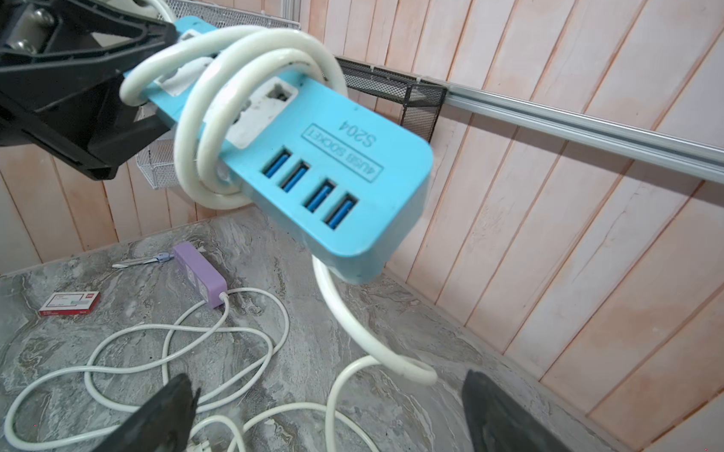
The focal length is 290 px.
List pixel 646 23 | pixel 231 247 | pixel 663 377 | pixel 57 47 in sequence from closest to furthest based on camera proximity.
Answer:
pixel 57 47 → pixel 646 23 → pixel 663 377 → pixel 231 247

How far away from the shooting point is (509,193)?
0.527 meters

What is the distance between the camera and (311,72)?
115 mm

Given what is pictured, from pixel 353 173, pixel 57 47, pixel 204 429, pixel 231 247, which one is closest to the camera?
pixel 353 173

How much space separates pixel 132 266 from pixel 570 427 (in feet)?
2.660

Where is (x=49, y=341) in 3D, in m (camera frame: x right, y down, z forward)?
(-0.473, 0.164, 0.383)

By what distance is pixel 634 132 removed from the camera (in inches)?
15.19

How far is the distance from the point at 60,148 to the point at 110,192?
1.916 feet

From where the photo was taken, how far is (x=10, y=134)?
0.498 feet

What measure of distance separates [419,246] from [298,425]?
1.351 feet

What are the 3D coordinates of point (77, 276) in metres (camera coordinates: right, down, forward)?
(-0.537, 0.089, 0.484)

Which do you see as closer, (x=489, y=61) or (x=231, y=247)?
(x=489, y=61)

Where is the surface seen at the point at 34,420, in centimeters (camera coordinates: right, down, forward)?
(-40.2, 22.3, 30.8)

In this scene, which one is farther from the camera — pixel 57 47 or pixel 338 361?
pixel 338 361

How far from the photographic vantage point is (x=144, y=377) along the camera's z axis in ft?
1.239

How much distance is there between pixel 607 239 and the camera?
460mm

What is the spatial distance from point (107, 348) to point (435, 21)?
2.435ft

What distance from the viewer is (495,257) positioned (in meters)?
0.567

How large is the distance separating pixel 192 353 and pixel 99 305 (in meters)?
0.196

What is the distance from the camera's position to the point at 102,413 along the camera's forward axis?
33.1 cm

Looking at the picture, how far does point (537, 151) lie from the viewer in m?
0.488

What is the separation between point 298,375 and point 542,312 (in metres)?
0.429

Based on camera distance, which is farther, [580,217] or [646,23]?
[580,217]
